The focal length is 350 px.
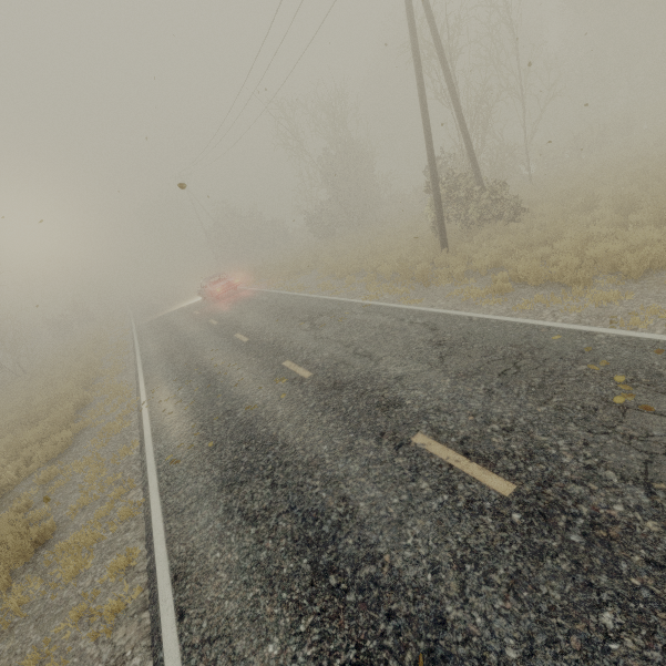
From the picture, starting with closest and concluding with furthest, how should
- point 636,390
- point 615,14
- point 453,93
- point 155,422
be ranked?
point 636,390, point 155,422, point 453,93, point 615,14

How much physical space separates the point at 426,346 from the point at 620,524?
14.9ft

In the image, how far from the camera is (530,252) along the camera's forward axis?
10.3 meters

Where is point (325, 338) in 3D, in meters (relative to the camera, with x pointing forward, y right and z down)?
(9.76, -0.21, 0.15)

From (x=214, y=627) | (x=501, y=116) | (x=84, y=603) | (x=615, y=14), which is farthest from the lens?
(x=501, y=116)

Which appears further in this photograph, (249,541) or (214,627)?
(249,541)

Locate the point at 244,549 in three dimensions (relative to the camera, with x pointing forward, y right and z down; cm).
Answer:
(443, -111, 270)

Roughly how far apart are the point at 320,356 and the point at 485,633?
21.2 feet

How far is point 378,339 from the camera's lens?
8454 millimetres

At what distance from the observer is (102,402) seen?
12575 mm

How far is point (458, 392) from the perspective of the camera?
5516 mm

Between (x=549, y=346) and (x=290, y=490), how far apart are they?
4718 millimetres

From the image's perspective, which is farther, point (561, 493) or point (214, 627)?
point (214, 627)

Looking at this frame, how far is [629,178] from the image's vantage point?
12.4 meters

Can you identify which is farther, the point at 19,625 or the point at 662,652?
the point at 19,625

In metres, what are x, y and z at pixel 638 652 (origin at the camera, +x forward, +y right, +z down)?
(2.33, 2.07, 2.16)

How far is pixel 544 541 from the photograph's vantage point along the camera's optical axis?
3.15 m

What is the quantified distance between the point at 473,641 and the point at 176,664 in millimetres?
2931

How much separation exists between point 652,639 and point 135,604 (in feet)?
17.6

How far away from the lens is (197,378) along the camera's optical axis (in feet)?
35.4

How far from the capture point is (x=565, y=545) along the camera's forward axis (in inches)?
120
